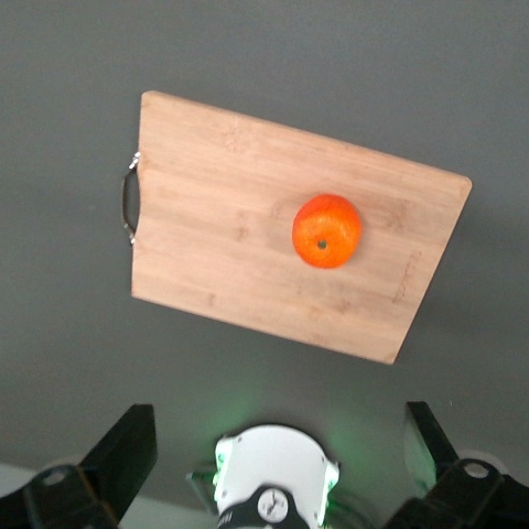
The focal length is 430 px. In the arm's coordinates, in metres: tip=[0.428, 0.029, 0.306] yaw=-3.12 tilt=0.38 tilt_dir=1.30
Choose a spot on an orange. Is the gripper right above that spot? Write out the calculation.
Orange: at (327, 231)
Spot straight below the gripper: (327, 216)
Offset right in the picture ≈ 0.002 m
Offset up in the picture ≈ -0.013 m
Picture right, in the arm's axes = (cos(yaw), sin(yaw)) = (cos(-3.12), sin(-3.12)) = (-1.000, -0.022)
Picture up, in the arm's axes = (-sin(yaw), cos(yaw)) = (0.022, -1.000)
Move = offset right * picture right + offset up * picture up = 0.002 * (-1.000, -0.022) + (-0.013) * (0.022, -1.000) = (-0.002, 0.013) m
Target = tip + move = (0.428, 0.029) + (-0.002, 0.013) = (0.426, 0.042) m
Distance to move = sqrt((-0.002)^2 + 0.013^2) = 0.013 m
Lined up (within 0.02 m)? 0.013 < 0.02, so yes
